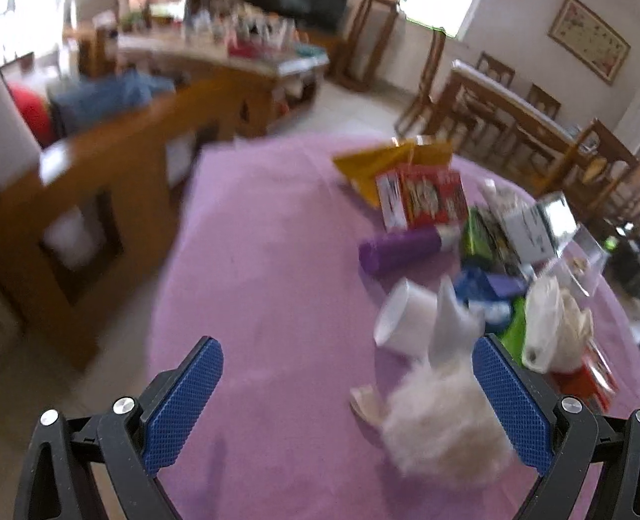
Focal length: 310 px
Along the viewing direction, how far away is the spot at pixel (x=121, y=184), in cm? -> 59.3 centimeters or so.
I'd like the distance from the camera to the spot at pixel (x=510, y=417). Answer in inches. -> I'd estimate 2.9 inches.
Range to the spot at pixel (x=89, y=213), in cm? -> 59.9 centimeters, roughly.
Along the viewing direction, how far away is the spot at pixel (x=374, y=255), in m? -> Somewhere near 0.215 meters.
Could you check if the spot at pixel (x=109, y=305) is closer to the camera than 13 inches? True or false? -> False
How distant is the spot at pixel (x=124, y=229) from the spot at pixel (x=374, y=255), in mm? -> Around 707 millimeters.
